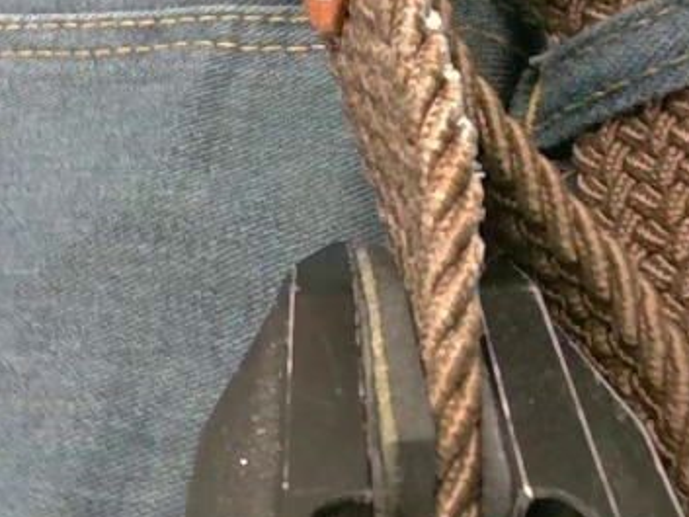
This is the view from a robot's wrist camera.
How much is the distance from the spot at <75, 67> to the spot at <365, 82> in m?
0.092 metres
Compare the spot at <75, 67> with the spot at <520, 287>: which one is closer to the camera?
The spot at <520, 287>
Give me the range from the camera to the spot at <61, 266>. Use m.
0.139 metres
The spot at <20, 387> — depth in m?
0.133 metres
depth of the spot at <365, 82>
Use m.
0.082 metres
